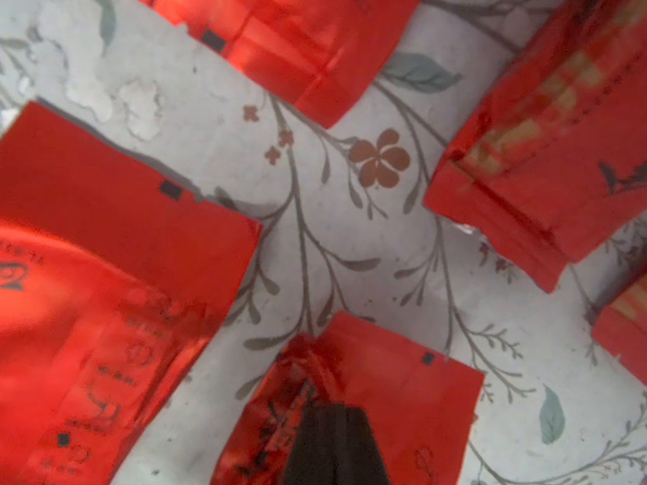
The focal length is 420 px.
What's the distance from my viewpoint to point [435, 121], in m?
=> About 0.105 metres.
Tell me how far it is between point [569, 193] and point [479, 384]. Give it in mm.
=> About 57 millimetres.
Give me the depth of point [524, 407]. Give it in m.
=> About 0.154 metres.
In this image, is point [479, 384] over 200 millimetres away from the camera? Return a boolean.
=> False
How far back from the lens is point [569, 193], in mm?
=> About 104 millimetres.
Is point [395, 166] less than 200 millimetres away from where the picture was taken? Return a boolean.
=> True
